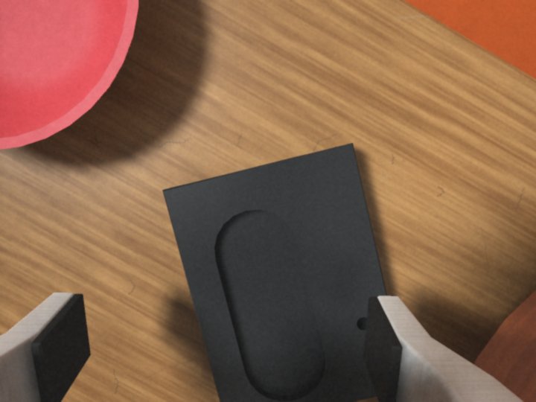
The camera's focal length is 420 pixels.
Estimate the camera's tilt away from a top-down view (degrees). Approximately 6 degrees.
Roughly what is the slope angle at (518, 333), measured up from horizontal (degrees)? Approximately 28 degrees.
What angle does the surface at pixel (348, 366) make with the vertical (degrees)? Approximately 90 degrees.
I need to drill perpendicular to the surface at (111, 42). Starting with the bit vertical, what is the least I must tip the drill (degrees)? Approximately 49 degrees.
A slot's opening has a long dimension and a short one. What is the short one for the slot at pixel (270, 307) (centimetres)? Approximately 2.7 cm.
